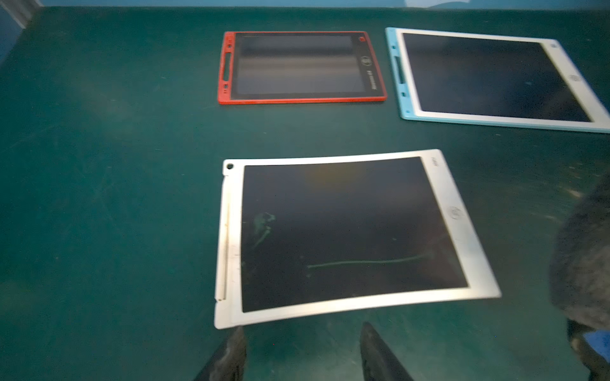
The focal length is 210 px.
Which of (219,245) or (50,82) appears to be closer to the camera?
(219,245)

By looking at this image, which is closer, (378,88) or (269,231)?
(269,231)

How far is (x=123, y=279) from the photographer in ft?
0.607

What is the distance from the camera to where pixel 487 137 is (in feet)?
0.869

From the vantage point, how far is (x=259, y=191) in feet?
0.727

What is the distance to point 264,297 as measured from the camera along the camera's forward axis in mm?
183

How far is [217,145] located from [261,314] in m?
0.174

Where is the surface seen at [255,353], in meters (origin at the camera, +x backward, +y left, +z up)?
(-0.167, 0.035, -0.107)

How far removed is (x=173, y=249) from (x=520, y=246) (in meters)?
0.336

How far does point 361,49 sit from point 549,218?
0.304m

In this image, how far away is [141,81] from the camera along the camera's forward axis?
278 millimetres

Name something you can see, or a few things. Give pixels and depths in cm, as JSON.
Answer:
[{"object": "faint scribble", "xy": [264, 224], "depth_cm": 20.8}, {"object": "drawing tablet", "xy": [343, 230], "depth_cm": 20.9}]

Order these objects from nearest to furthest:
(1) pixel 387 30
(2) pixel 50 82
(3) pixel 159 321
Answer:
1. (3) pixel 159 321
2. (2) pixel 50 82
3. (1) pixel 387 30

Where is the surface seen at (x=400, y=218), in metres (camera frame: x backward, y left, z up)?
(-0.217, -0.101, -0.011)

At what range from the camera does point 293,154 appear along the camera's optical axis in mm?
242

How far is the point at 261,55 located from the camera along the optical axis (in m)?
0.307

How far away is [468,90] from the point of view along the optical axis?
0.294 metres

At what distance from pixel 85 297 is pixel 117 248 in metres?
0.042
